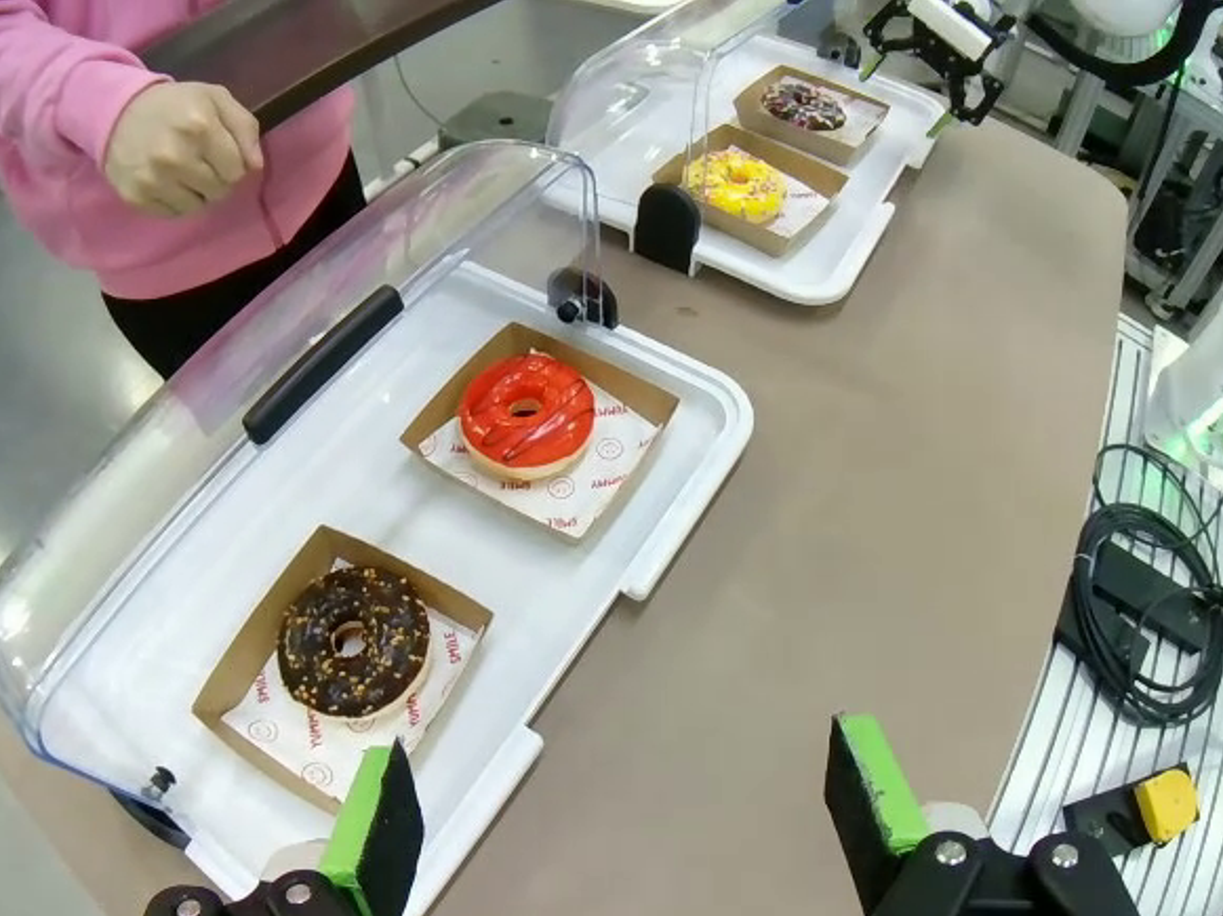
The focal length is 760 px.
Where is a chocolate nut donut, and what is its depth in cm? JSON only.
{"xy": [356, 628], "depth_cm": 41.8}
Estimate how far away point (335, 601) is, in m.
0.42
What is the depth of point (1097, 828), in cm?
50.8
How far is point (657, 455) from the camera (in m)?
0.52
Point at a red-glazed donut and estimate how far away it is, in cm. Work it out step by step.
Location: (529, 407)
Endpoints: (459, 416), (594, 416)
Apparent size = 594 − 459 = 135 px
Real size ≈ 8.9 cm
Distance = focal length × real size ÷ apparent size = 760 × 8.9 ÷ 135 = 50.1 cm
